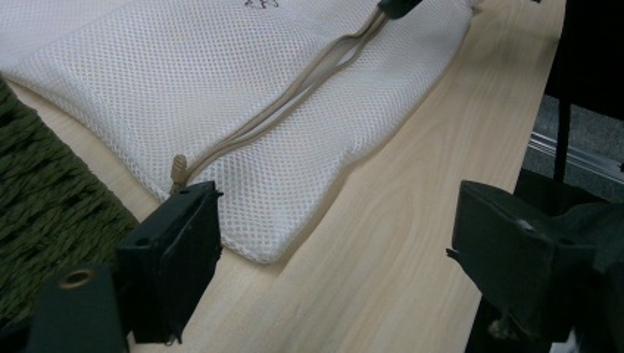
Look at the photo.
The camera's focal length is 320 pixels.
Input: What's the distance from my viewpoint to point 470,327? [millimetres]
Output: 164 millimetres.
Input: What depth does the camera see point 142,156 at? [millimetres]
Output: 212 millimetres.
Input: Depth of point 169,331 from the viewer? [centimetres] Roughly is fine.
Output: 7 centimetres.
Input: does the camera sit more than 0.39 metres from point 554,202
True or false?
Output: False.
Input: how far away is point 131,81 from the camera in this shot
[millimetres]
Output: 235 millimetres.
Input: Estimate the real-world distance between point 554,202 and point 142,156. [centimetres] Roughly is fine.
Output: 34 centimetres.
